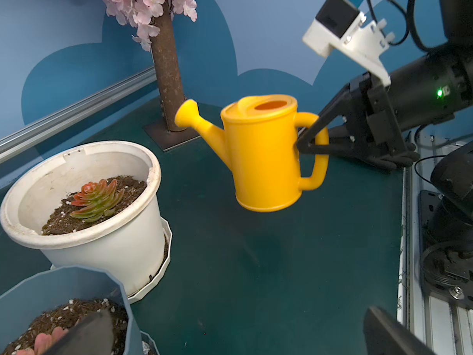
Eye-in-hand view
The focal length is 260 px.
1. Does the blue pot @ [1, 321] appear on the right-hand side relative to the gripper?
no
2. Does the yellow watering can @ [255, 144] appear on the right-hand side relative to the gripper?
yes
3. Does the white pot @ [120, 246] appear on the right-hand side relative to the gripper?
no
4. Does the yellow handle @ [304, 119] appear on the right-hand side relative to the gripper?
yes
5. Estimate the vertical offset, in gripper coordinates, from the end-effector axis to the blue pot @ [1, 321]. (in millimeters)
120 down
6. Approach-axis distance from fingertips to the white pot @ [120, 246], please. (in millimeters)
148
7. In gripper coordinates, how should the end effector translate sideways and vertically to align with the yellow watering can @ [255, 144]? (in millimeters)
18 right, 28 down
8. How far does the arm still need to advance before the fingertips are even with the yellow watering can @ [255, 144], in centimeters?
20.7
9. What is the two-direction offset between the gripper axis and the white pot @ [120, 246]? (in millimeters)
126 left, 112 down
